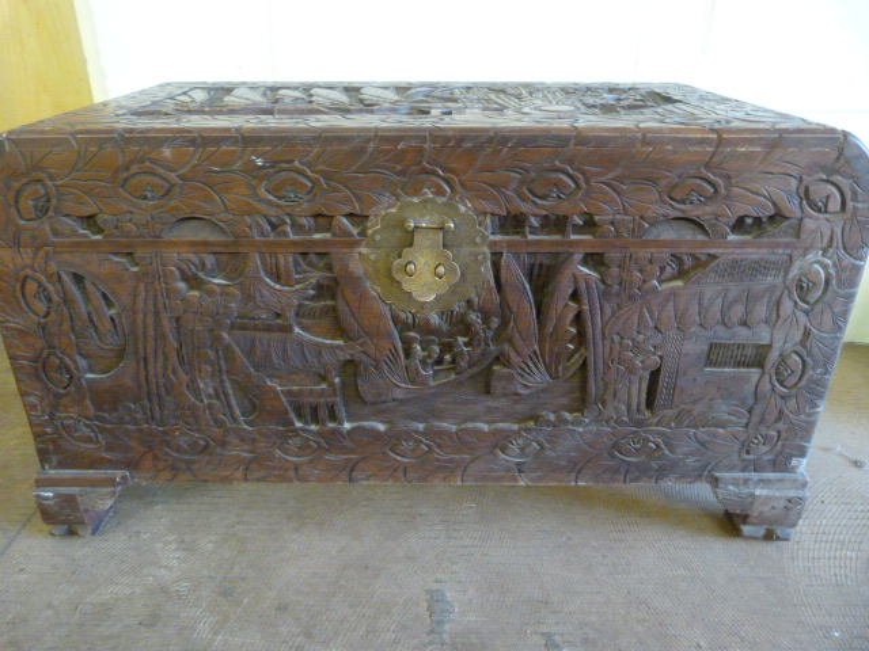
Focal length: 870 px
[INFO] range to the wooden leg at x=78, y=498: 33 inches.
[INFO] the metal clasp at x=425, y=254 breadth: 4 inches.
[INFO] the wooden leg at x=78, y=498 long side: 4 inches.
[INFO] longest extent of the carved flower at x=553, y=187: 2 inches.
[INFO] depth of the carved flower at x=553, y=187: 29 inches.
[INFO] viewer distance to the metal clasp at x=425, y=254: 30 inches.
